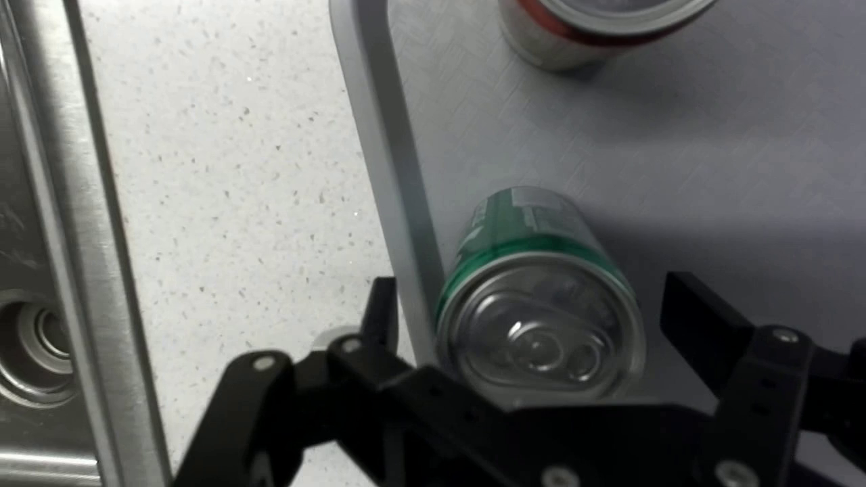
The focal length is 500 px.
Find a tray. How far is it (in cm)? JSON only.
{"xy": [695, 139], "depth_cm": 21.3}
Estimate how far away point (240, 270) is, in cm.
25.6
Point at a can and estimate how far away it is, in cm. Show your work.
Pixel: (539, 323)
Edges: (439, 302), (631, 289)
Span in the image = √((631 - 439)² + (302 - 289)²) = 192 px
Physical span ≈ 5.0 cm
Distance = focal length × physical span / span in the image = 500 × 5.0 / 192 = 13.0 cm
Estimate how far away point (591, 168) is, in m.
0.221
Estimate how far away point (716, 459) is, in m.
0.071
